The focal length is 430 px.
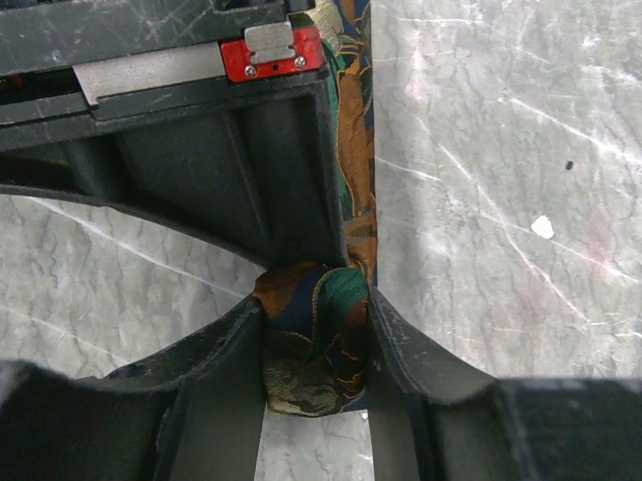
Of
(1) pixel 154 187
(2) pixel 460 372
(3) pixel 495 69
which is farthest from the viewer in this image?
(3) pixel 495 69

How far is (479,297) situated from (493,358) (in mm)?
25

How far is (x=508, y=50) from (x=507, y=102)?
25 mm

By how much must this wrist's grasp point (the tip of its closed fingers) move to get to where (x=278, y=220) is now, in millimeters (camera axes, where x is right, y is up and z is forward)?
(-12, 24, -20)

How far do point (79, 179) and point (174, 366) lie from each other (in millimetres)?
60

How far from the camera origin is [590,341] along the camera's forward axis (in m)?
0.177

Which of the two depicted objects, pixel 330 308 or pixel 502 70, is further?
pixel 502 70

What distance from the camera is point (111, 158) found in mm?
111

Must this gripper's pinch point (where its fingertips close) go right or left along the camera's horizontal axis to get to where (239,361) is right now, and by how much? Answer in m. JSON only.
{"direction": "left", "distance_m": 0.017}

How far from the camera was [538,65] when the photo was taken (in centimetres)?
19.2

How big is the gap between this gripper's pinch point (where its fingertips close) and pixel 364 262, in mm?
27

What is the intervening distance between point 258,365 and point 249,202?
1.78 inches

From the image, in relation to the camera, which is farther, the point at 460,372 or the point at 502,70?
the point at 502,70

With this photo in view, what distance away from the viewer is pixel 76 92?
9.1 centimetres

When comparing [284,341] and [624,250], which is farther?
[624,250]

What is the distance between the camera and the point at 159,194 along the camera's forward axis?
12.1 cm

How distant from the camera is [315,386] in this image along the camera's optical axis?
130 millimetres

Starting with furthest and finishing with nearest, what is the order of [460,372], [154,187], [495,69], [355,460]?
[495,69] > [355,460] > [154,187] > [460,372]

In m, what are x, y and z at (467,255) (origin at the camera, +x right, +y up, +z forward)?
(0.062, -0.006, 0.179)

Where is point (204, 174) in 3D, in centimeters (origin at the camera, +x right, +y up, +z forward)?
(-3.1, 1.8, 11.7)

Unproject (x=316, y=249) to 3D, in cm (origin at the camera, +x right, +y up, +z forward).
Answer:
(-0.1, -0.3, 14.0)

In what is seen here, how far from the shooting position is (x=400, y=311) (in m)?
0.175

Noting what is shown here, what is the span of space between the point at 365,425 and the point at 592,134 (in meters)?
0.160

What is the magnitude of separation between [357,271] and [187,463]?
0.266ft

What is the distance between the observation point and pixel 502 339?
176 mm

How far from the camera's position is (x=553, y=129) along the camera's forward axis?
7.41 inches

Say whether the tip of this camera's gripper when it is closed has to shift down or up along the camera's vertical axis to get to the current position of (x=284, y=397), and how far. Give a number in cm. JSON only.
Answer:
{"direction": "down", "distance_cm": 2.9}
